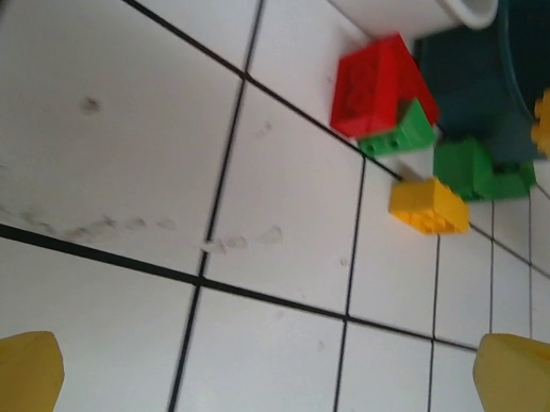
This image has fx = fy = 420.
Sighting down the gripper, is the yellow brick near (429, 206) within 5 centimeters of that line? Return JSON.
{"result": false}

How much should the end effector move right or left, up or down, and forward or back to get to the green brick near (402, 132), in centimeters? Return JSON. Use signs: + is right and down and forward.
{"right_cm": 7.7, "down_cm": -0.1, "forward_cm": 16.2}

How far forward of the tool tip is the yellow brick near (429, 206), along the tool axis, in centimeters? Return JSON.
{"result_cm": 15.9}

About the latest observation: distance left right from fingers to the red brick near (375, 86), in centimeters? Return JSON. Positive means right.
{"right_cm": 5.9}

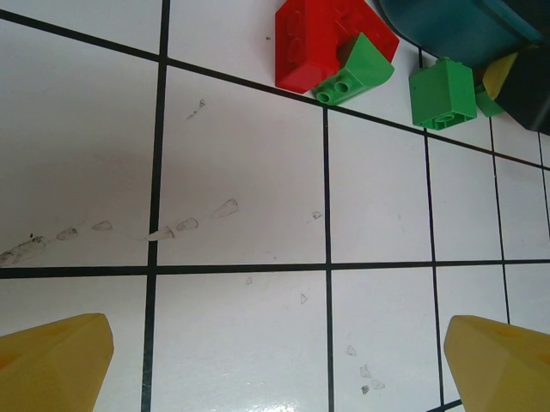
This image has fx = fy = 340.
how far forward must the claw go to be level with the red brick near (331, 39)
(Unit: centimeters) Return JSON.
{"result_cm": 13.1}

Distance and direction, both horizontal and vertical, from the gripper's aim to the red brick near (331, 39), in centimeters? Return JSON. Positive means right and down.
{"right_cm": 2.8, "down_cm": -7.3}

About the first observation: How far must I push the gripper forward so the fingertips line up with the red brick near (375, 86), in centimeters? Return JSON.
{"result_cm": 16.2}

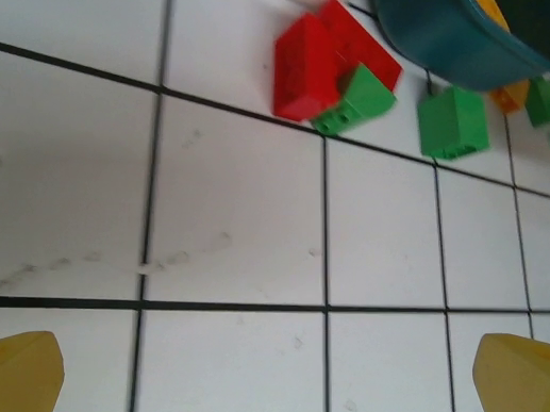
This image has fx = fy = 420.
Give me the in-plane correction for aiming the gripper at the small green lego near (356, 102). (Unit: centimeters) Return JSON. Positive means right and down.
{"right_cm": 4.8, "down_cm": -1.9}

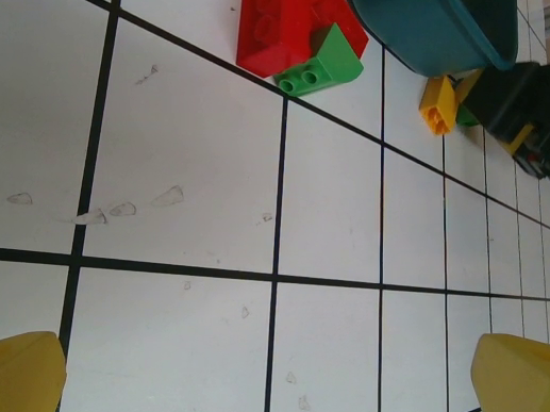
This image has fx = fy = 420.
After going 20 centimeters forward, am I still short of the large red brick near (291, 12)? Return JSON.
{"result": false}

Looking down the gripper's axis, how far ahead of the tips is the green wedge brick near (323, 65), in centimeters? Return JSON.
{"result_cm": 14.7}

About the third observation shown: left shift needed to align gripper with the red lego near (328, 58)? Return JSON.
{"result": false}

